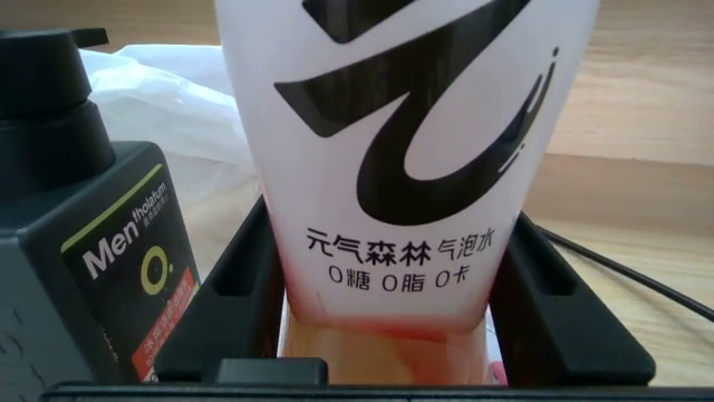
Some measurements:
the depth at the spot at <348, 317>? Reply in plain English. 3.3 in from the camera.
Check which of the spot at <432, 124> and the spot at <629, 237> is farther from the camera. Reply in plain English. The spot at <629, 237>, by depth.
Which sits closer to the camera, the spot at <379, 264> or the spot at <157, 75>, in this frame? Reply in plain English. The spot at <379, 264> is nearer.
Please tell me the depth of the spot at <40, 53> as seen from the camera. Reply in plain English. 3.1 in.
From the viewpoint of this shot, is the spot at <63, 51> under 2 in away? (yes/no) no
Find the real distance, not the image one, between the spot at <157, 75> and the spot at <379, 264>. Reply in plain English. approx 5.9 in
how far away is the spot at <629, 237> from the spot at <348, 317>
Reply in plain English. Around 9.6 in.
